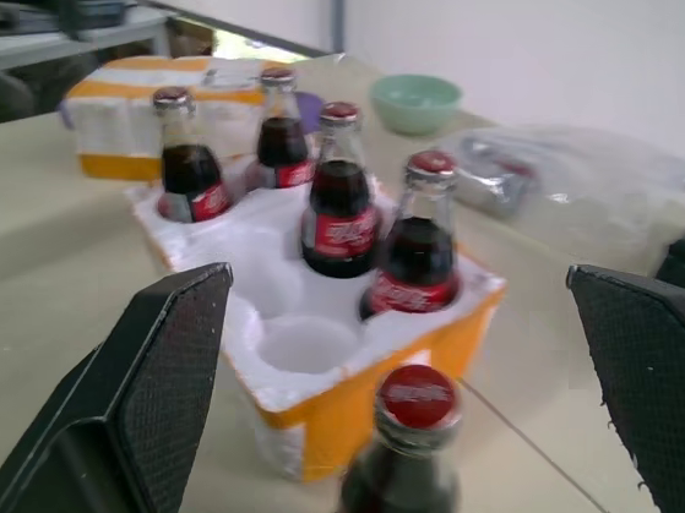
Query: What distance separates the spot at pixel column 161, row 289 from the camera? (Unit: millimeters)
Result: 79
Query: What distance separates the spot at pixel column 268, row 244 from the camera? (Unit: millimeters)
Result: 354
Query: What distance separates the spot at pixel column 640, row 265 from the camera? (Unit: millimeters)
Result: 447
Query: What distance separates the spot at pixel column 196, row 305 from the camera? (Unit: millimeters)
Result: 82
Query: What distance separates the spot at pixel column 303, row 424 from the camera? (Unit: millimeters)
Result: 243
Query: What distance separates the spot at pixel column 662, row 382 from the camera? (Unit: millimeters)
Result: 74
